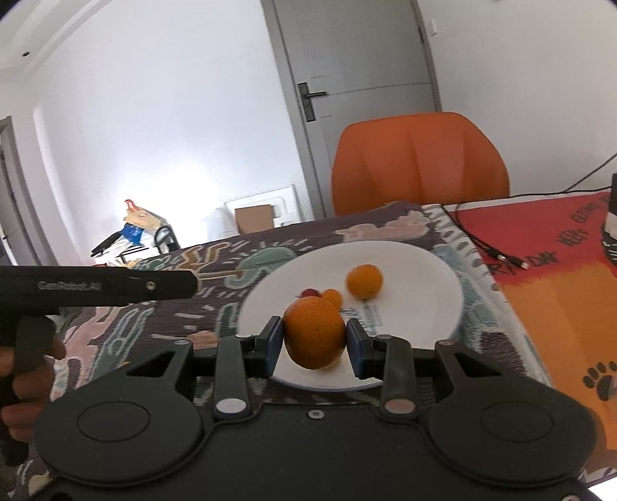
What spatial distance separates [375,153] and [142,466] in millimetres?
760

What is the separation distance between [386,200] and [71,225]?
271.8 centimetres

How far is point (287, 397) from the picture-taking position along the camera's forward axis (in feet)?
0.693

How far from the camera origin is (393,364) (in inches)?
3.02

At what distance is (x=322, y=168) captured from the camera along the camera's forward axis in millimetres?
1663

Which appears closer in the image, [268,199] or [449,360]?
[449,360]

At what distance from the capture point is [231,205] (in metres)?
1.780

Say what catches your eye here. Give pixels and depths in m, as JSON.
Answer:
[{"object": "white plate", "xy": [424, 270], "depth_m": 0.277}, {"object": "round orange fruit", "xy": [364, 280], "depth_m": 0.285}]

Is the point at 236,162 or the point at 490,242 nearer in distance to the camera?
the point at 490,242

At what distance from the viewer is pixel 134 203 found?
5.957 feet

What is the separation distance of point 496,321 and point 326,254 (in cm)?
20.4

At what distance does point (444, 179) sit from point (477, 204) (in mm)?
255

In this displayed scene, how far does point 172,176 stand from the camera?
1722 millimetres

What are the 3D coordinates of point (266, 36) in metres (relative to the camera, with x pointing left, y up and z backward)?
(0.289, 1.264, -1.297)

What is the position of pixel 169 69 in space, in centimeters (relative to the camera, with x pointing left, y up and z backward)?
(94.3, 118.2, -137.8)

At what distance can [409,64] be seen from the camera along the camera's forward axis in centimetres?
133.5

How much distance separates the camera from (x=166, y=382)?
6.1cm

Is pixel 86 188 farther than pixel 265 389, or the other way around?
pixel 86 188
